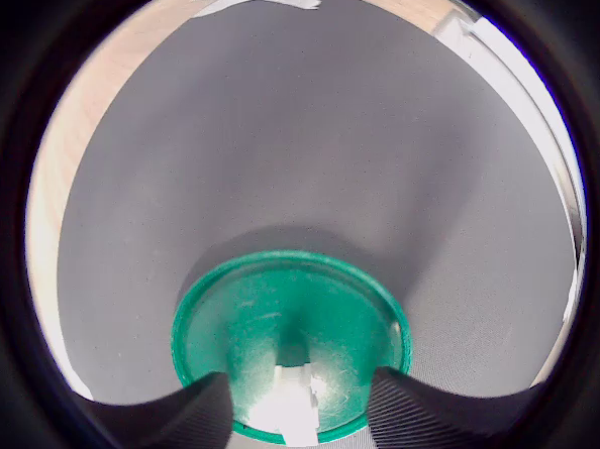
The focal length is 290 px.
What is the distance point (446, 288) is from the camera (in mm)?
87

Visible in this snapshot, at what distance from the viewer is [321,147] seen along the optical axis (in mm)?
87

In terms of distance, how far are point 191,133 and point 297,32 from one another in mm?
60

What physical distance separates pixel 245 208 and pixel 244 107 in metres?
0.04

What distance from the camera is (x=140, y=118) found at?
8.8cm

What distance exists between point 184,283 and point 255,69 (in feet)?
0.27

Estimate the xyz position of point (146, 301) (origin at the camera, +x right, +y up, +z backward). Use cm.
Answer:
(-5.9, -2.8, -8.8)

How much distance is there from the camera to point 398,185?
87 mm

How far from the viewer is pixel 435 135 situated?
8.7cm

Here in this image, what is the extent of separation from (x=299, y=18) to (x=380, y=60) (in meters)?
0.04

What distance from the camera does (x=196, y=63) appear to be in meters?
0.09

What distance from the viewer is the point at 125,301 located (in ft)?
0.29

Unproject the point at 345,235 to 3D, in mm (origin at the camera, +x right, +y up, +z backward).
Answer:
(14, -3, -87)

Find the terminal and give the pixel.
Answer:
(285, 406)

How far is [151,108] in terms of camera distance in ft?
0.29
